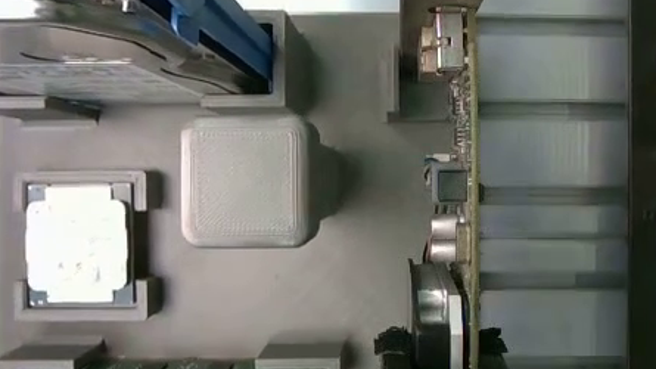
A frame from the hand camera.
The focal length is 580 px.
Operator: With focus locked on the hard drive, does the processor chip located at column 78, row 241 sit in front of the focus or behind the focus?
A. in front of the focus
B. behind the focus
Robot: B. behind the focus
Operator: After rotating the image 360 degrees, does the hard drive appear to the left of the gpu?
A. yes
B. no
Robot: A. yes
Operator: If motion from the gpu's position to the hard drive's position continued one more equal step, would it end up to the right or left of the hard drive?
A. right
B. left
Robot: B. left
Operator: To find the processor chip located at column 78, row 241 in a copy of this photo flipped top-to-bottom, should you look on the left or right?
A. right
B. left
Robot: B. left
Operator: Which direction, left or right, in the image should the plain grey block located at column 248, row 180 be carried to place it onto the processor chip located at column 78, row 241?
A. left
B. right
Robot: A. left
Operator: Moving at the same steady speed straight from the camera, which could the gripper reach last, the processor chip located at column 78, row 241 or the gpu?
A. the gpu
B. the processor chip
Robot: B. the processor chip
